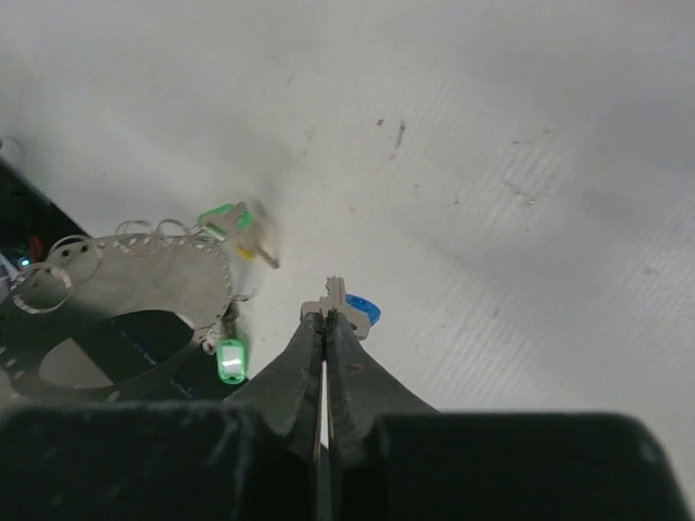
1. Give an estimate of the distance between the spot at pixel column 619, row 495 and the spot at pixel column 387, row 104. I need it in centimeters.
Approx. 30 centimeters
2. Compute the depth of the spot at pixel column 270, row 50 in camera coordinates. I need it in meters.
Approx. 0.34 meters
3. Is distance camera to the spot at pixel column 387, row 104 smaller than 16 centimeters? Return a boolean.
False
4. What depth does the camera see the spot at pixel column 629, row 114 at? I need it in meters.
Approx. 0.24 meters
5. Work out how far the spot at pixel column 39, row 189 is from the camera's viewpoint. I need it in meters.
Approx. 0.49 meters
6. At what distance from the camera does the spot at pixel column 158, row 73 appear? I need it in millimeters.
Approx. 390 millimeters
